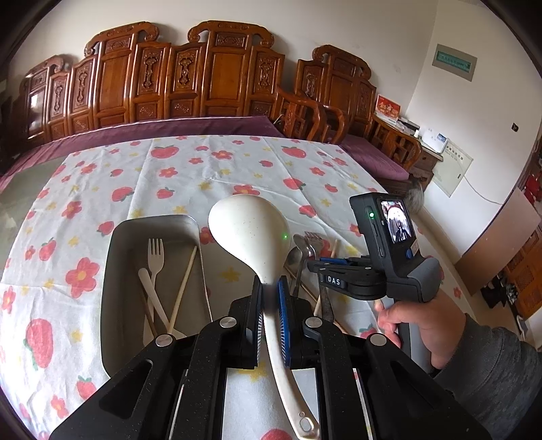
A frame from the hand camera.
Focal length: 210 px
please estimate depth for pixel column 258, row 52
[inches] 35.8 in
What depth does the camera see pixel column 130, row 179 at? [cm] 37.4 cm
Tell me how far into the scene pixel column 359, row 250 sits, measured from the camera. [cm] 36.3 cm
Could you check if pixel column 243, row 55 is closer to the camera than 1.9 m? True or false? true
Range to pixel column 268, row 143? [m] 0.615 m
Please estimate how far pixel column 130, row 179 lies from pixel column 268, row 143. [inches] 16.5 in
